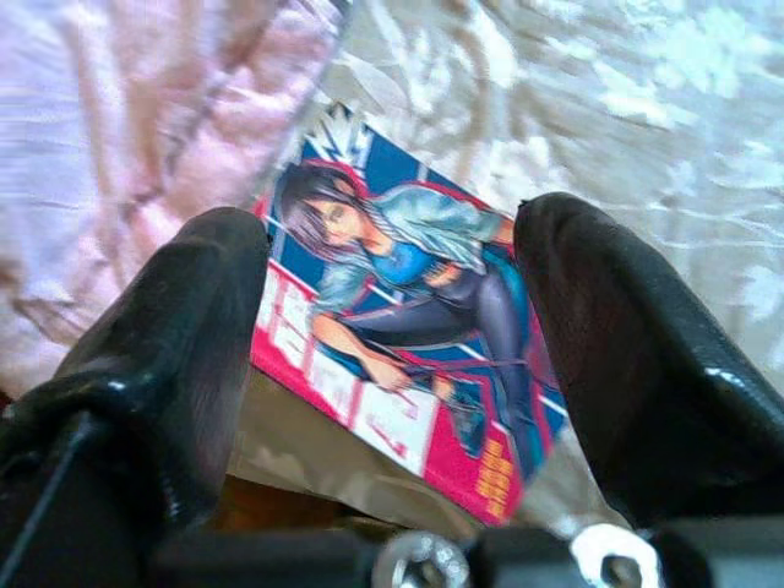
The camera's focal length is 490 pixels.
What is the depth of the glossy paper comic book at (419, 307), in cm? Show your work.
True size: about 14.8 cm
Edges: (342, 424), (487, 207)
Size in pixels = sqrt((487 - 342)^2 + (424 - 207)^2) = 261 px
Depth = focal length * true size / size in pixels = 490 * 14.8 / 261 = 27.8 cm
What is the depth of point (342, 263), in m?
0.275
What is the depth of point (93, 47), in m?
0.261
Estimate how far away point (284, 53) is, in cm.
28.2
